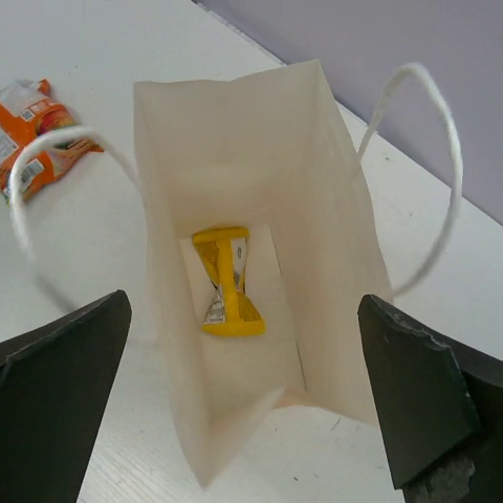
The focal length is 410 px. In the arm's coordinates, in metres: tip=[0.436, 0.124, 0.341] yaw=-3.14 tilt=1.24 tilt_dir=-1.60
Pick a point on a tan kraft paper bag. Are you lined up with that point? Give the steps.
Tan kraft paper bag: pixel (255, 152)
Spot straight below the gripper: (223, 370)
Gap right in the image: about 0.014 m
Gap up in the image: about 0.148 m
Image right, in the arm's axes = (cos(yaw), sin(yaw)) = (cos(-3.14), sin(-3.14)) = (-1.000, -0.002)
Image up, in the arm's axes = (-sin(yaw), cos(yaw)) = (0.002, -1.000)
Move = gap right * image right + gap up * image up = 0.014 * (-1.000, -0.002) + 0.148 * (0.002, -1.000) = (-0.014, -0.148) m
Goal = tip + move = (0.436, 0.124) + (-0.014, -0.148) = (0.422, -0.024) m
Distance to move = sqrt((-0.014)^2 + (-0.148)^2) = 0.149 m
Lined up (within 0.02 m)? 0.149 >= 0.02, so no
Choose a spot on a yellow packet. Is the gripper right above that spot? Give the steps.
Yellow packet: pixel (232, 316)
Spot straight below the gripper: (223, 370)
Gap right in the image: about 0.007 m
Gap up in the image: about 0.053 m
Image right, in the arm's axes = (cos(yaw), sin(yaw)) = (cos(-3.14), sin(-3.14)) = (-1.000, -0.002)
Image up, in the arm's axes = (-sin(yaw), cos(yaw)) = (0.002, -1.000)
Move = gap right * image right + gap up * image up = 0.007 * (-1.000, -0.002) + 0.053 * (0.002, -1.000) = (-0.007, -0.053) m
Goal = tip + move = (0.436, 0.124) + (-0.007, -0.053) = (0.429, 0.071) m
Distance to move = sqrt((-0.007)^2 + (-0.053)^2) = 0.053 m
Lined up (within 0.02 m)? 0.053 >= 0.02, so no
